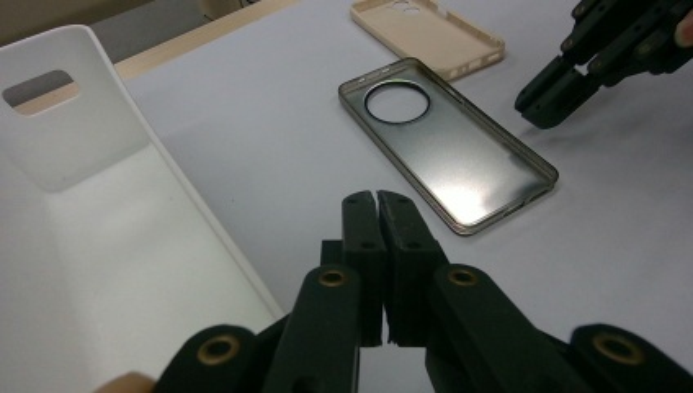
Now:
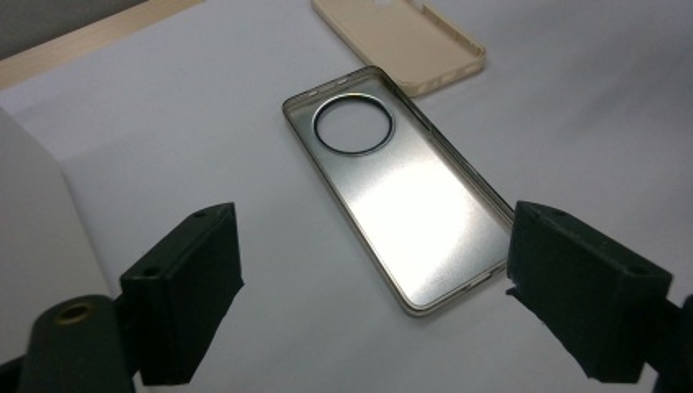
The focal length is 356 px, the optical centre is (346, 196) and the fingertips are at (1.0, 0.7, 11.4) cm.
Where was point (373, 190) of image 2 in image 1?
[420, 148]
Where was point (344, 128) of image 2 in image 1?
[389, 106]
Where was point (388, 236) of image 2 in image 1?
[436, 179]
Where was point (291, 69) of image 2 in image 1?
[340, 64]
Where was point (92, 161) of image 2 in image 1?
[182, 139]
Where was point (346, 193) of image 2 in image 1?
[399, 151]
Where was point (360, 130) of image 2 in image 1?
[403, 107]
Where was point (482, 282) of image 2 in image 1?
[517, 209]
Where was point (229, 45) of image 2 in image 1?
[285, 49]
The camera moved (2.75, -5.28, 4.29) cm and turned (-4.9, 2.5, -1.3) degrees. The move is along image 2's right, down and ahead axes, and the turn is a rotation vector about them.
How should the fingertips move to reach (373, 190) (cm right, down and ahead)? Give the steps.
Same point in image 1: (420, 148)
Lens distortion: small
Without the rotation = (420, 148) rotated by (4.9, -2.5, 1.3) degrees = (406, 119)
Disparity in y = 119 − 190 = -71 px
Pixels from centre = 119 − 196 = -77 px
Depth = (focal length × move down − pixels from centre × move ahead) / disparity = (356 × (-5.28) − (-77) × 4.29) / (-71) = (-1879.68 − (-330.33)) / (-71) = -1549.35 / (-71) = 21.8 cm
Right of the camera = (x − centre x) × depth / focal length = (373 − 346) × 21.8 / 356 = 1.7 cm
Down from the camera = (y − centre y) × depth / focal length = (190 − 196) × 21.8 / 356 = -0.4 cm
From the fingertips = (right, down, depth) − fingertips = (1.7, -0.4, 21.8) − (1.0, 0.7, 11.4) = (0.7, -1.1, 10.4) cm
Between the fingers? no
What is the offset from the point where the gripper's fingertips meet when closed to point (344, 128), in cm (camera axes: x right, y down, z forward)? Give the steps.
Same point in image 1: (389, 106)
Lens distortion: small
Without the rotation = (389, 106) rotated by (4.9, -2.5, 1.3) degrees = (377, 74)
Disparity in y = 74 − 128 = -54 px
Pixels from centre = 74 − 196 = -122 px
Depth = (focal length × move down − pixels from centre × move ahead) / disparity = (356 × (-5.28) − (-122) × 4.29) / (-54) = (-1879.68 − (-523.38)) / (-54) = -1356.3 / (-54) = 25.1 cm
Right of the camera = (x − centre x) × depth / focal length = (344 − 346) × 25.1 / 356 = -0.1 cm
Down from the camera = (y − centre y) × depth / focal length = (128 − 196) × 25.1 / 356 = -4.8 cm
From the fingertips = (right, down, depth) − fingertips = (-0.1, -4.8, 25.1) − (1.0, 0.7, 11.4) = (-1.1, -5.5, 13.7) cm
Between the fingers? no
